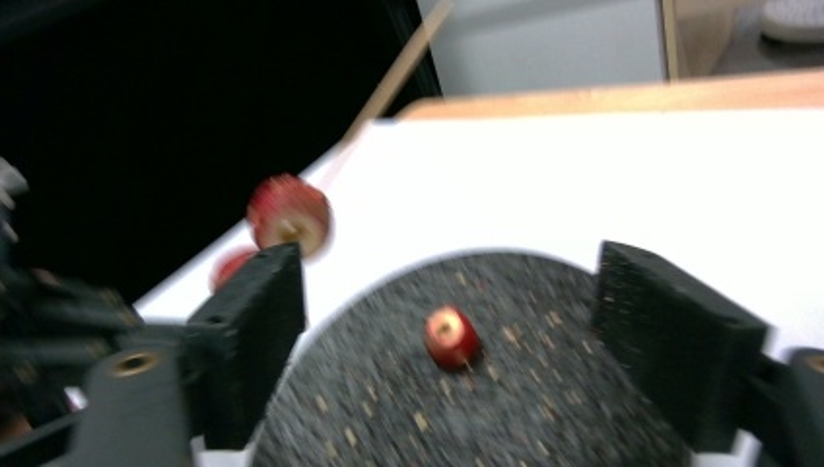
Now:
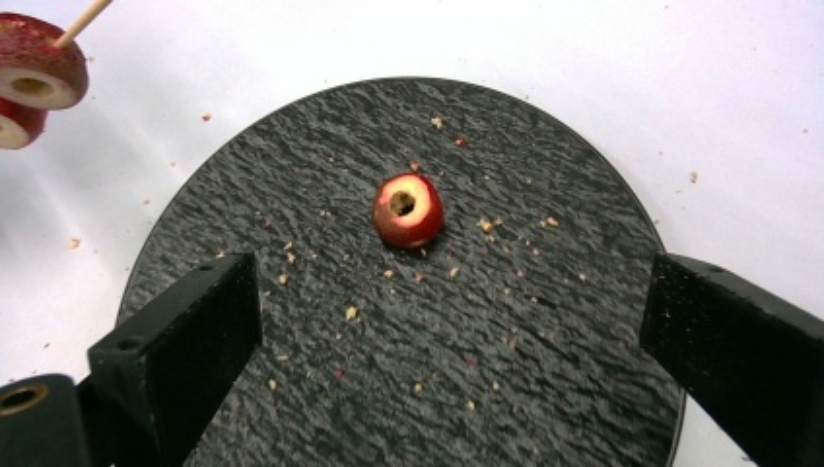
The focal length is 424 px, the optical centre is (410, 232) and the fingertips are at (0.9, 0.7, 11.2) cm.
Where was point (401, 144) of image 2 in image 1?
[442, 303]
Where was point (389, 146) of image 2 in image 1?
[435, 306]
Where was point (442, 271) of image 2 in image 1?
[486, 378]
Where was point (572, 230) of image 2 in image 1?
[574, 323]
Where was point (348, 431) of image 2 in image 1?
out of view
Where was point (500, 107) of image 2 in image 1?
[501, 259]
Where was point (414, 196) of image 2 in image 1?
[451, 325]
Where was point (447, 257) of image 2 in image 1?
[488, 367]
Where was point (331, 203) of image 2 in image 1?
[398, 351]
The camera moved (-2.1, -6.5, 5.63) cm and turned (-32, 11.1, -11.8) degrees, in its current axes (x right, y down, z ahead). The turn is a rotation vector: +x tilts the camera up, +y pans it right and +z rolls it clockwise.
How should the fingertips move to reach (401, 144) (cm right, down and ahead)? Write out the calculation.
Match in image 1: (442, 303)
Lens distortion: small
Without the rotation = (442, 303) rotated by (32, -11.1, 11.8) degrees = (367, 54)
Parallax in y = 54 − 144 = -90 px
Pixels from centre = 54 − 232 = -178 px
Depth = (focal length × move down − pixels from centre × move ahead) / parallax = (424 × (-6.5) − (-178) × 5.63) / (-90) = (-2756 − (-1002.14)) / (-90) = -1753.86 / (-90) = 19.5 cm
Right of the camera = (x − centre x) × depth / focal length = (401 − 410) × 19.5 / 424 = -0.4 cm
Down from the camera = (y − centre y) × depth / focal length = (144 − 232) × 19.5 / 424 = -4.0 cm
From the fingertips = (right, down, depth) − fingertips = (-0.4, -4.0, 19.5) − (0.9, 0.7, 11.2) = (-1.3, -4.7, 8.3) cm
Between the fingers? no
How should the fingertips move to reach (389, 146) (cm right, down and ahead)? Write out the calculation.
Match in image 1: (435, 306)
Lens distortion: small
Without the rotation = (435, 306) rotated by (32, -11.1, 11.8) degrees = (359, 55)
Parallax in y = 55 − 146 = -91 px
Pixels from centre = 55 − 232 = -177 px
Depth = (focal length × move down − pixels from centre × move ahead) / parallax = (424 × (-6.5) − (-177) × 5.63) / (-91) = (-2756 − (-996.51)) / (-91) = -1759.49 / (-91) = 19.3 cm
Right of the camera = (x − centre x) × depth / focal length = (389 − 410) × 19.3 / 424 = -1.0 cm
Down from the camera = (y − centre y) × depth / focal length = (146 − 232) × 19.3 / 424 = -3.9 cm
From the fingertips = (right, down, depth) − fingertips = (-1.0, -3.9, 19.3) − (0.9, 0.7, 11.2) = (-1.9, -4.6, 8.1) cm
Between the fingers? no
